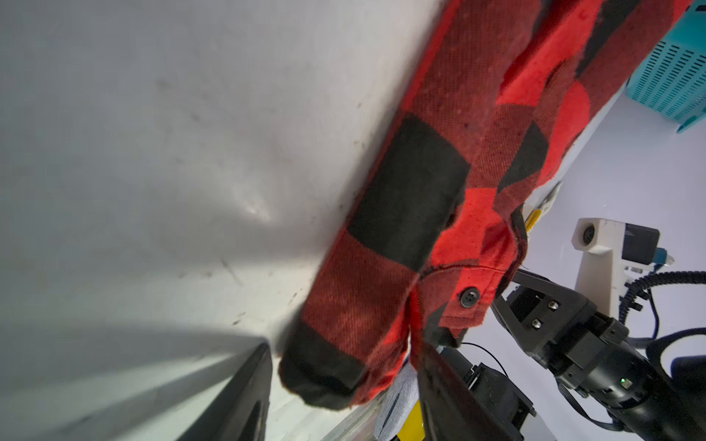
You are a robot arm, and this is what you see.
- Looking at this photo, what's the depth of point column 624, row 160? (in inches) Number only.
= 20.3
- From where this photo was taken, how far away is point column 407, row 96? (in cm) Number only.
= 7.4
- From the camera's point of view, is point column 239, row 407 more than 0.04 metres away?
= yes
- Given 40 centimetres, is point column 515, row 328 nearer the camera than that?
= yes
